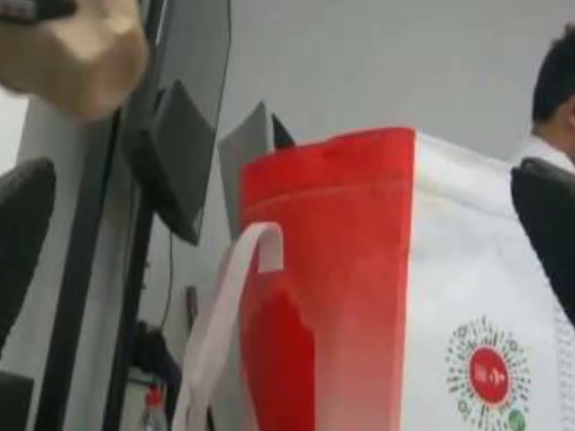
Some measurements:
1. Find the bag and give the pixel.
<417, 329>
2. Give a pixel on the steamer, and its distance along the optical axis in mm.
not in frame
3. In this photo, does point <300, 239> lie less than 200 mm from the point the shot was taken from? Write 1 for yes and 0 for no.
0
4. Which has the lower depth value, point <496, 71> or point <405, 244>?
point <405, 244>
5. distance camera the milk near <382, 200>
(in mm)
milk not visible
